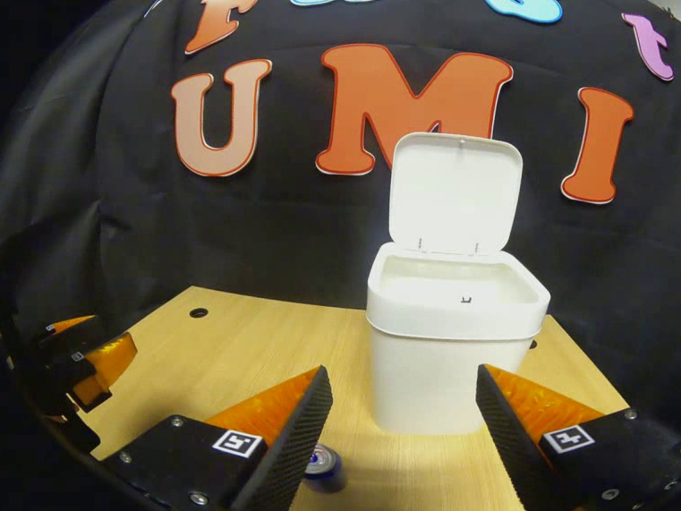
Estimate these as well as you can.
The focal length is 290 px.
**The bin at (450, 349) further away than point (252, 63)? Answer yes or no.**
no

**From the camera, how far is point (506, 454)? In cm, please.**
7.2

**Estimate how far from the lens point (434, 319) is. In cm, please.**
24.0

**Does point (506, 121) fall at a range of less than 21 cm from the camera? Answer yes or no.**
no

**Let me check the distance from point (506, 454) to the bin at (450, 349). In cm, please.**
18.1

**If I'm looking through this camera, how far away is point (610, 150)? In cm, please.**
35.1

